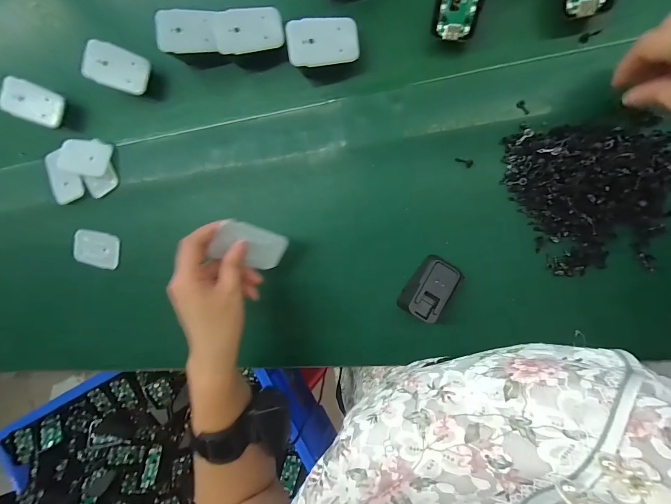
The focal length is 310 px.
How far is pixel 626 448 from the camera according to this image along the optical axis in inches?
6.07

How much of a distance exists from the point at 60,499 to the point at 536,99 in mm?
951

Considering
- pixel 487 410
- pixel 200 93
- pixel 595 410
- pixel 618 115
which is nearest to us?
pixel 595 410

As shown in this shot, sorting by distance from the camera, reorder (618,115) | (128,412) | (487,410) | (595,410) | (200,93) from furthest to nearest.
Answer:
1. (128,412)
2. (200,93)
3. (618,115)
4. (487,410)
5. (595,410)

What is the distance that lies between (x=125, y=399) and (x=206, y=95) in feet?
1.736

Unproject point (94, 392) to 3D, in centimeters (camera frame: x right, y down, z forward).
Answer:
(-43.6, 25.3, 56.1)

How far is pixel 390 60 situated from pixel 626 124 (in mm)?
229

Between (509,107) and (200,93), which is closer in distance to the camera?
(509,107)

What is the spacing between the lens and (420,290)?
1.012 feet

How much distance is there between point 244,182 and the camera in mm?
360

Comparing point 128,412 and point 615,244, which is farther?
point 128,412

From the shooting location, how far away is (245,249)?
0.301m

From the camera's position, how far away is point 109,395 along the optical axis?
552 mm

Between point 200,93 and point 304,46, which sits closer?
point 304,46

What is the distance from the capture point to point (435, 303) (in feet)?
1.021

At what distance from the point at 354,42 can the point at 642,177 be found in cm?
29.1

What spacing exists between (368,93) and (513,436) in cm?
31.9

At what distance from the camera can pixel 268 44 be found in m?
0.326

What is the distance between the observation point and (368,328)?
16.04 inches

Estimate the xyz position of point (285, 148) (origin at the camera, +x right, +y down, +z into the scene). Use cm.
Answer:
(-5.6, -11.7, 34.9)

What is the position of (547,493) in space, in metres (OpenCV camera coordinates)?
(0.103, 0.118, 0.151)

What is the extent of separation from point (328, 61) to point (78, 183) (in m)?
0.342

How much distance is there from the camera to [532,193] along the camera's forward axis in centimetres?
29.8
